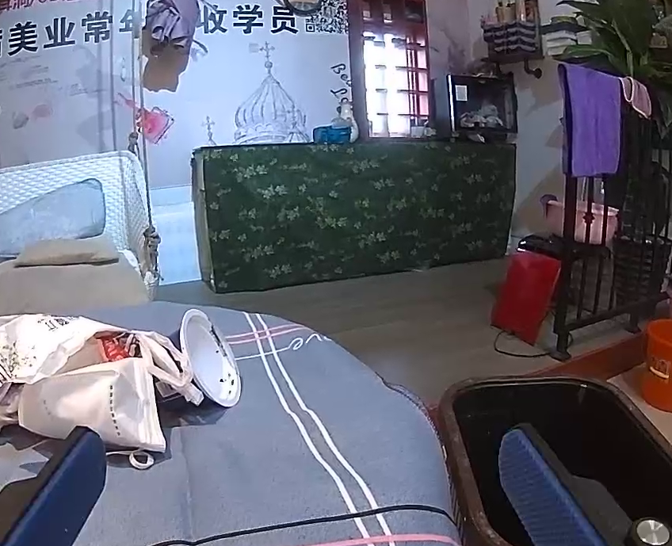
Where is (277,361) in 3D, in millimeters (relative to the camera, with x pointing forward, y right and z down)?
(493, -59, 91)

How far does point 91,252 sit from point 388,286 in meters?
1.428

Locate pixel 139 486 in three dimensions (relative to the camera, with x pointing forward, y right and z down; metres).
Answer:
(0.276, -0.127, 0.138)

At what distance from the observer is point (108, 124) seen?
2358 millimetres

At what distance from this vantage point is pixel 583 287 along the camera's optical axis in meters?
1.514

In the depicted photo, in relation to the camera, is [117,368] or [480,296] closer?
[117,368]

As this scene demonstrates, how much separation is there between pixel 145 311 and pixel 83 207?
4.458 ft

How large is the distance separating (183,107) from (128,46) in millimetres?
482

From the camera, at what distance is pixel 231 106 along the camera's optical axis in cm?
260.3

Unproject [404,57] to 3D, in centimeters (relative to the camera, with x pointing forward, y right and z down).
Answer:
(285.8, 44.4, -136.0)

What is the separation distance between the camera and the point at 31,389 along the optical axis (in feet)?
0.890

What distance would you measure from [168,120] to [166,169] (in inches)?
10.68

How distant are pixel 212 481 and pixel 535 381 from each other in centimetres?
37.2

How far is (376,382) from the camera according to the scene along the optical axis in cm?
42.0

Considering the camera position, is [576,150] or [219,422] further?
[576,150]

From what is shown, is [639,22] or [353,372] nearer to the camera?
[353,372]

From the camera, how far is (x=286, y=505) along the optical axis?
260mm

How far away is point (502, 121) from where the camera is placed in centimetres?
290.8

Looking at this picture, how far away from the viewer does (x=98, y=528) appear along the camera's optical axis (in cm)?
23.0

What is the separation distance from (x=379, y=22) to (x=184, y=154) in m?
1.431

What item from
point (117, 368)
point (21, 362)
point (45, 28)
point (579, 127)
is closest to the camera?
point (21, 362)

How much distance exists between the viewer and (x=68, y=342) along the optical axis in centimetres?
29.7

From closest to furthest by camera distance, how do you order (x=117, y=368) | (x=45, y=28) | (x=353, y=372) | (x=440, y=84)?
(x=117, y=368)
(x=353, y=372)
(x=45, y=28)
(x=440, y=84)
